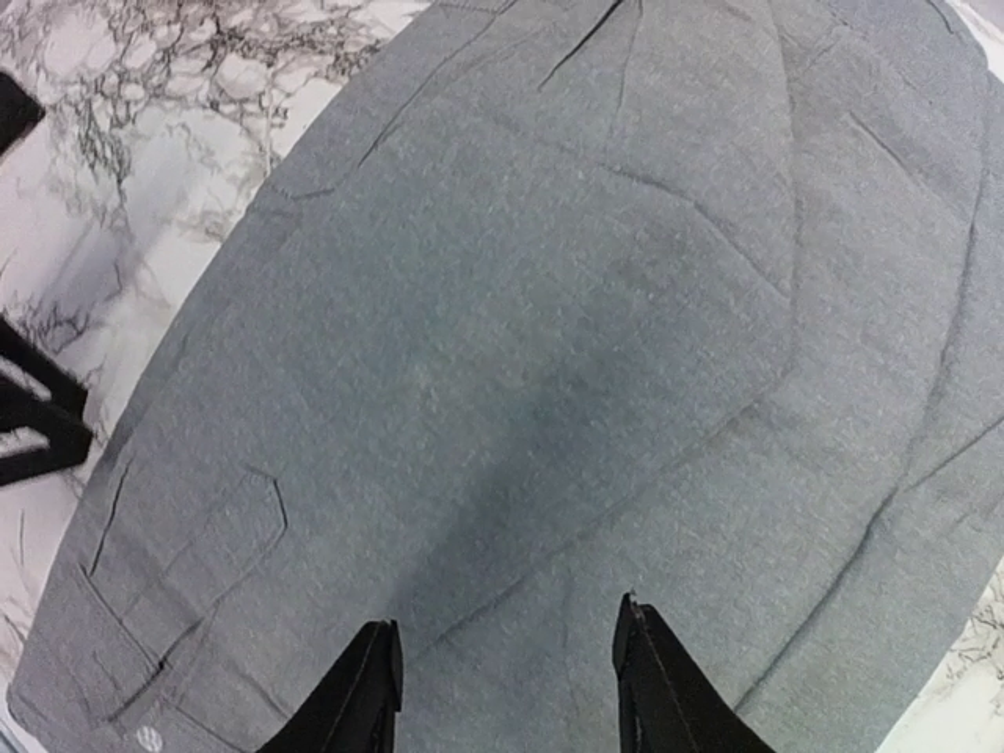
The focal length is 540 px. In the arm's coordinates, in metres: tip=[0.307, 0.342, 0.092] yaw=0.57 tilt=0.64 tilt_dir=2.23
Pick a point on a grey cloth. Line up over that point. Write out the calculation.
Grey cloth: at (607, 301)
Spot straight below the gripper: (508, 575)
Offset right in the picture ≈ 0.035 m
Offset up in the picture ≈ 0.089 m
Picture right, in the arm's axes = (cos(yaw), sin(yaw)) = (cos(0.57), sin(0.57)) = (0.842, 0.540)
Picture up, in the arm's axes = (-sin(yaw), cos(yaw)) = (-0.540, 0.842)
Move = offset right × picture right + offset up × picture up = 0.035 × (0.842, 0.540) + 0.089 × (-0.540, 0.842) = (-0.019, 0.094) m
New position = tip + move = (0.307, 0.342) + (-0.019, 0.094) = (0.288, 0.436) m
Length of the move = √((-0.019)² + 0.094²) = 0.096 m
Already lined up (within 0.02 m)? 0.096 ≥ 0.02, so no
